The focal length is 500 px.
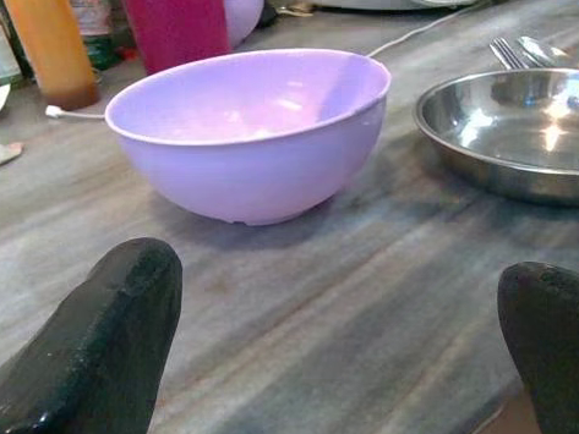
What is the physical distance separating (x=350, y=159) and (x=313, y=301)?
70 millimetres

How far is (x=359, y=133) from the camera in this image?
0.226m

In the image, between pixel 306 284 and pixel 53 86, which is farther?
pixel 53 86

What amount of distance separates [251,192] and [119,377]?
159 millimetres

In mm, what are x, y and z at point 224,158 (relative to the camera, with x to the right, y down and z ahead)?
(-26, -24, 208)

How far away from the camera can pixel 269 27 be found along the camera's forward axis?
2.283ft

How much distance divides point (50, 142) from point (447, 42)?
1.340ft

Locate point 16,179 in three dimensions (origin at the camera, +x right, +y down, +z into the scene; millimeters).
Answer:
(-192, -26, 359)

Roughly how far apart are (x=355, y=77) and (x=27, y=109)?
1.179 feet

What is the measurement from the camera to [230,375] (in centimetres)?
18.0

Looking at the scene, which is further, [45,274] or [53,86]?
[53,86]

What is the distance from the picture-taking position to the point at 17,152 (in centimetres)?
39.7

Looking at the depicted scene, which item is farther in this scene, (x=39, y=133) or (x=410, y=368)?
(x=39, y=133)

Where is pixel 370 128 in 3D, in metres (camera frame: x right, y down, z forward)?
(0.038, -0.040, 0.232)

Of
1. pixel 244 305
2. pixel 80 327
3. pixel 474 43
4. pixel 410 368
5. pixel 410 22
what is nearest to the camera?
pixel 80 327

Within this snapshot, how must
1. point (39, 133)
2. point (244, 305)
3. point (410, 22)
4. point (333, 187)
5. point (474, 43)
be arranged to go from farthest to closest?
point (410, 22)
point (474, 43)
point (39, 133)
point (333, 187)
point (244, 305)

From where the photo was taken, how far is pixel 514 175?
23.2cm

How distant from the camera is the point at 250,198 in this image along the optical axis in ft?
0.748

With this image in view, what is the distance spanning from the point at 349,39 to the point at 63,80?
0.315 meters

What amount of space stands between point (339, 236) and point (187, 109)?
0.423ft

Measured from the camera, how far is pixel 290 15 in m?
0.753

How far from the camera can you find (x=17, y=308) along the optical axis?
22.9cm

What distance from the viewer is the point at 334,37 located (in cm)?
61.1
